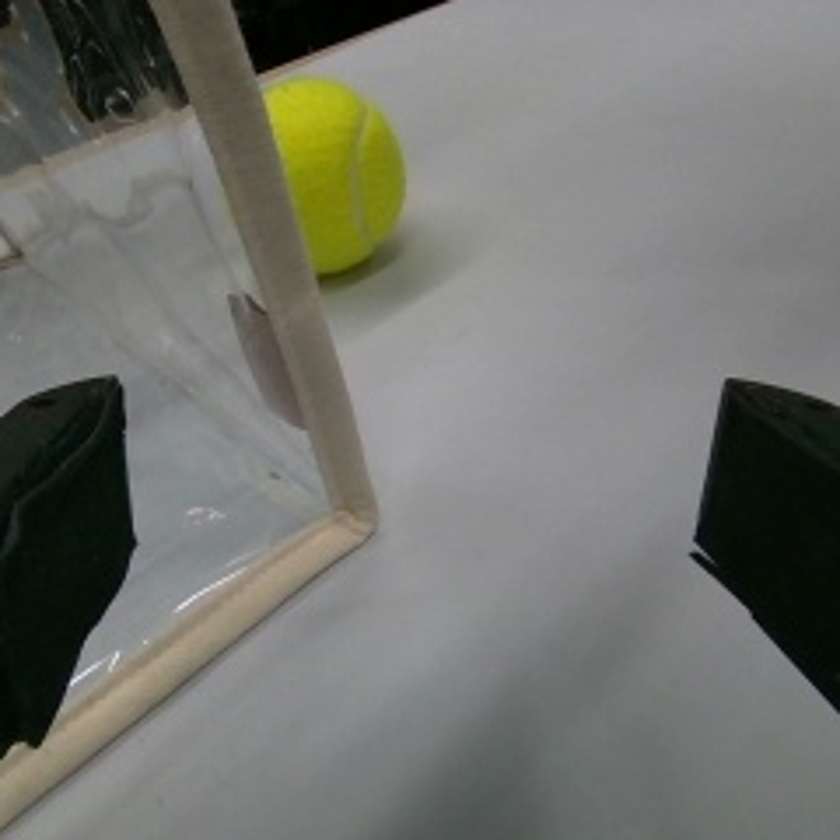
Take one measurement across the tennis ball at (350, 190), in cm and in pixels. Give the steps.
Actual size ≈ 6.0 cm
Edge pixels: (317, 79), (370, 254)
Size in pixels = √((370 − 317)² + (254 − 79)²) = 183 px
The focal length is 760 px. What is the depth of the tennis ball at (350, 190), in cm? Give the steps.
Depth = focal length × actual size / size in pixels = 760 × 6.0 / 183 = 24.9 cm
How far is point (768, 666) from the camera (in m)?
0.144
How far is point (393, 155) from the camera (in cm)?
26.0
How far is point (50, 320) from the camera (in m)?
0.293
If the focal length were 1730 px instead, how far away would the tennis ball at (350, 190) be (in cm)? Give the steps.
Depth = focal length × actual size / size in pixels = 1730 × 6.0 / 183 = 56.7 cm
